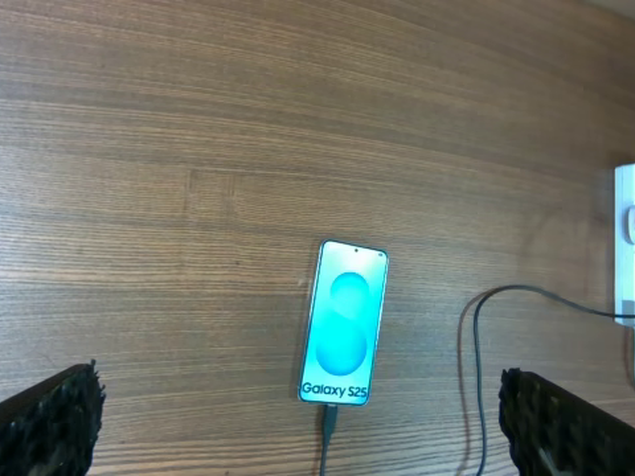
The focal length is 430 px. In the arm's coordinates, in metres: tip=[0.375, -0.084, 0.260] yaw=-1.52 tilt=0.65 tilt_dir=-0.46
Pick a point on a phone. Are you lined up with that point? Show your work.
Phone: at (348, 298)
Where the gripper would land if it went straight down: (190, 310)
Error right in the image ≈ 0.141 m
Error up in the image ≈ 0.010 m
Image right, in the arm's axes = (cos(yaw), sin(yaw)) = (cos(-1.52), sin(-1.52)) = (0.051, -0.999)
Image up, in the arm's axes = (-sin(yaw), cos(yaw)) = (0.999, 0.051)
Move = error right · image right + error up · image up = 0.141 · (0.051, -0.999) + 0.010 · (0.999, 0.051) = (0.017, -0.140) m
Target = tip + move = (0.375, -0.084) + (0.017, -0.140) = (0.392, -0.224) m
Distance to move = √(0.017² + (-0.140)²) = 0.141 m
Lined up (within 0.02 m)? 0.141 ≥ 0.02, so no
